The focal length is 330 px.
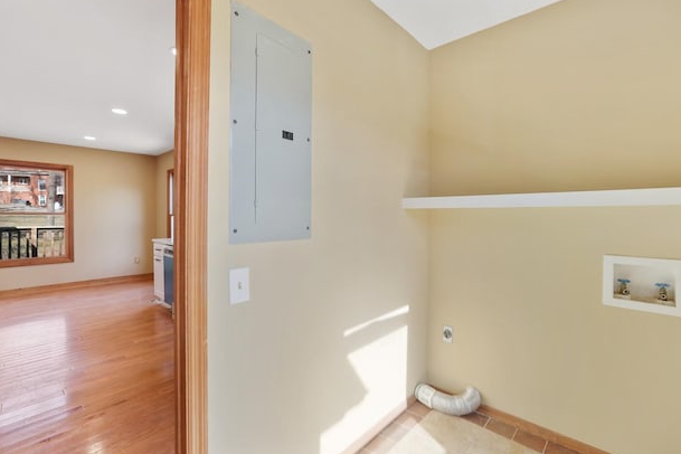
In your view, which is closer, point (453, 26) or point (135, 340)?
point (453, 26)

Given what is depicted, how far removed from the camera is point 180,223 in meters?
1.08

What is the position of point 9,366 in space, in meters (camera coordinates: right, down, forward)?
(-2.81, 1.18, 2.84)

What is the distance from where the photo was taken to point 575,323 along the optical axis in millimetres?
1764

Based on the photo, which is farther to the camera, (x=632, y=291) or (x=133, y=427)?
(x=133, y=427)

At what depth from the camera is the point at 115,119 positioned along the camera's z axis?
4186mm

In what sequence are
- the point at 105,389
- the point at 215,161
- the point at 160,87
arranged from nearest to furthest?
the point at 215,161
the point at 105,389
the point at 160,87

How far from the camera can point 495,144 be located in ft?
6.65

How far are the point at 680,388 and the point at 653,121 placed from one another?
1251 mm

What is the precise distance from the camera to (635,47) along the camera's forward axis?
5.19 feet

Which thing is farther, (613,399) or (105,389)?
(105,389)

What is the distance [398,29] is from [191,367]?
6.73ft

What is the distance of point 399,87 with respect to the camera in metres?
2.01

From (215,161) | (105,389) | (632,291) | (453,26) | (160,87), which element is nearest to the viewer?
(215,161)

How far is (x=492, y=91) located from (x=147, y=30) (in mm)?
2288

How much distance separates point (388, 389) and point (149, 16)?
272cm

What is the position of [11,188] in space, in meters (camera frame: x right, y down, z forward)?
(-5.25, -0.62, 5.32)

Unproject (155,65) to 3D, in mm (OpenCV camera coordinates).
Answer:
(-1514, -1327, 2709)

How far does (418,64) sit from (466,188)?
0.88 m

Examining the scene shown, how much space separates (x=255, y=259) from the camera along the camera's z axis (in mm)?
1280

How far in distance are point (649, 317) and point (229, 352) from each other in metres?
1.92

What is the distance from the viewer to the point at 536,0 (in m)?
1.78

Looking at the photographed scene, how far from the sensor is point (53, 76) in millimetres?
2879
